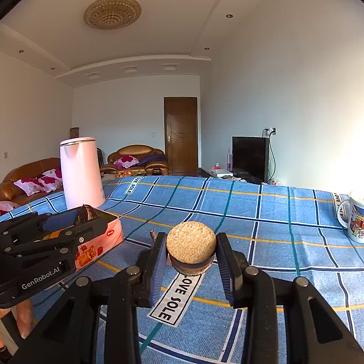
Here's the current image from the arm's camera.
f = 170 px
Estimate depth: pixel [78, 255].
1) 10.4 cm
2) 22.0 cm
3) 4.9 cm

2

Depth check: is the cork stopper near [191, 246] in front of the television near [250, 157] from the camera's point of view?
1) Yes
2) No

1

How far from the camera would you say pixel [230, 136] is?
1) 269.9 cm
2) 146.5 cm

1

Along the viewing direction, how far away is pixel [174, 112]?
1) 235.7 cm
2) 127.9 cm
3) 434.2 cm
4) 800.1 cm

3

